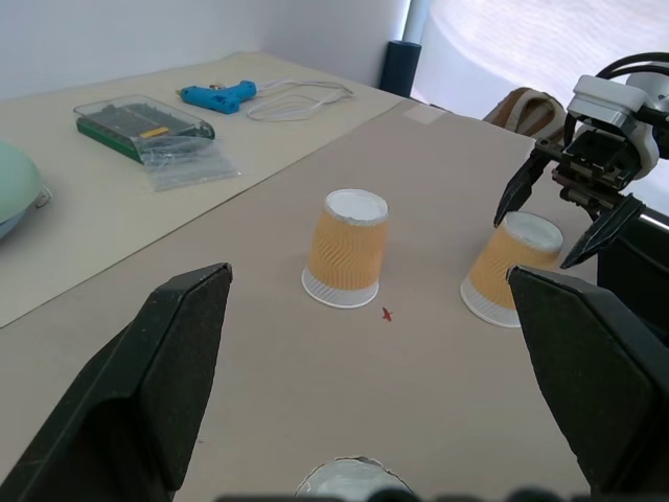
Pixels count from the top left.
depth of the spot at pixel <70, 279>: 331 mm
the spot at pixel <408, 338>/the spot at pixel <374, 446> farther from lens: the spot at pixel <408, 338>
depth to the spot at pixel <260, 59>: 966 mm
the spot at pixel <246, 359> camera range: 294 mm
